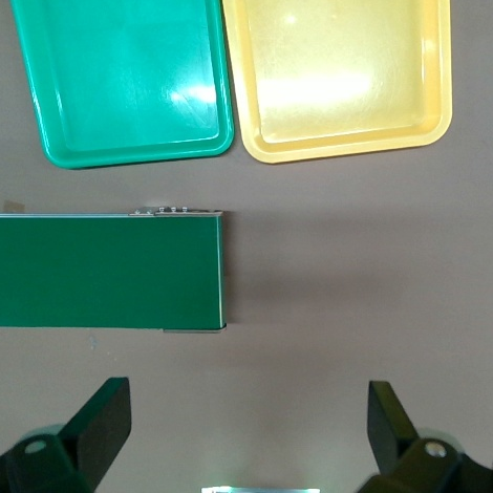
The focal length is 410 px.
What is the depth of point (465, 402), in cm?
62.5
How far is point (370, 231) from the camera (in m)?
0.57
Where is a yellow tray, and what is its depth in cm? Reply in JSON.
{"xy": [343, 70], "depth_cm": 51.7}
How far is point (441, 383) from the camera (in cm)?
61.9
